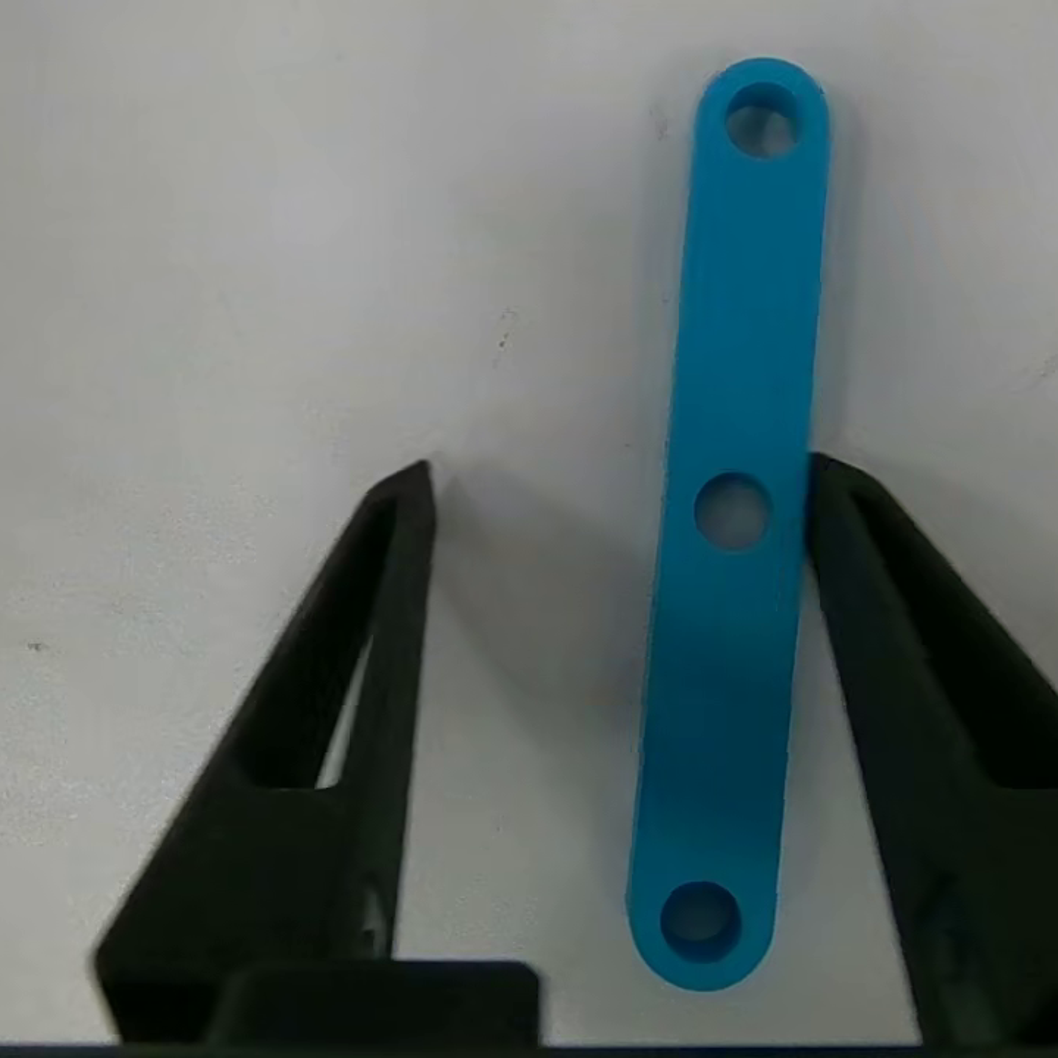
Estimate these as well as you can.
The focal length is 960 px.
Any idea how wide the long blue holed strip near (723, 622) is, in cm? 1.8
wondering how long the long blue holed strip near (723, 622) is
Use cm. 11.8
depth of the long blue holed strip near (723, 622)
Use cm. 12.0
